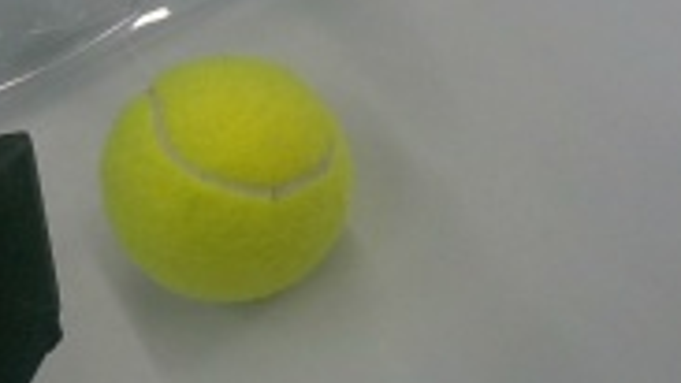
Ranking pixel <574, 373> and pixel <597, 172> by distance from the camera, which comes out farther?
pixel <597, 172>
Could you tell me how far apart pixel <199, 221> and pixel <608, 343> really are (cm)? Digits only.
11.4
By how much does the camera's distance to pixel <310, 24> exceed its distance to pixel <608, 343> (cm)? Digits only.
9.1
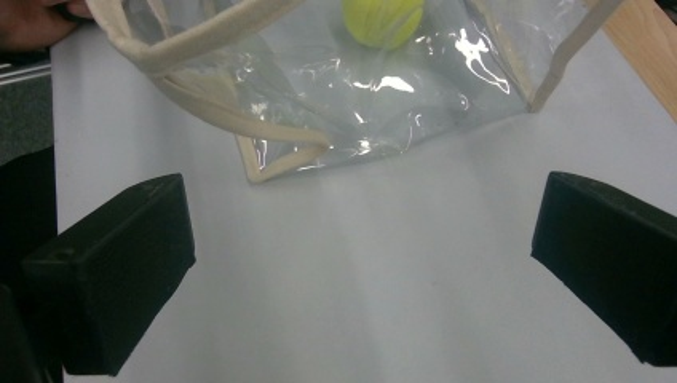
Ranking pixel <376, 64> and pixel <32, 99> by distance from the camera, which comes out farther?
pixel <32, 99>
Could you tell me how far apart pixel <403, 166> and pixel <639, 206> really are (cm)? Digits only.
20.5
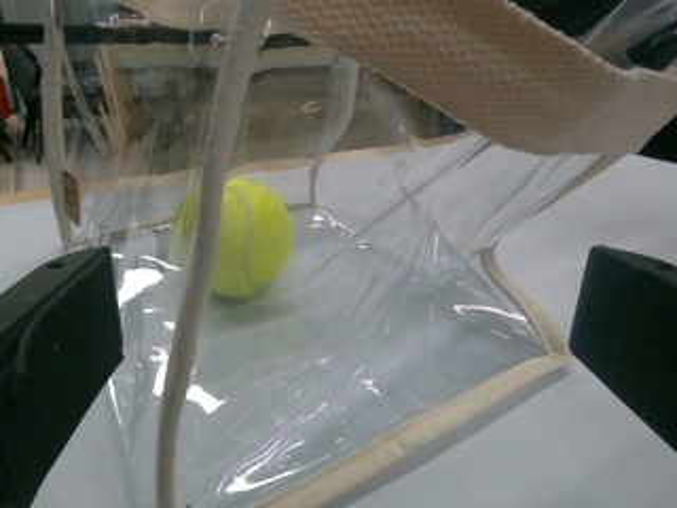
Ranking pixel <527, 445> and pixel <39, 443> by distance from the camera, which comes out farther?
pixel <527, 445>
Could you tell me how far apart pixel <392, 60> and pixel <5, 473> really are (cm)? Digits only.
10.2
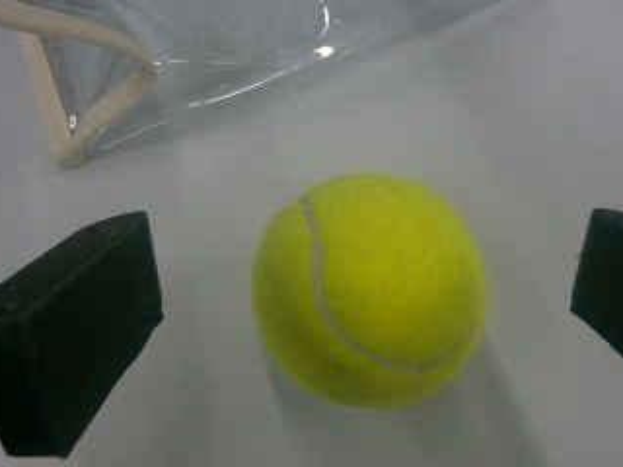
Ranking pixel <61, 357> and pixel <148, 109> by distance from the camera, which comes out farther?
pixel <148, 109>
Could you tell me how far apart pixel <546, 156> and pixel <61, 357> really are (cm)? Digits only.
17.3
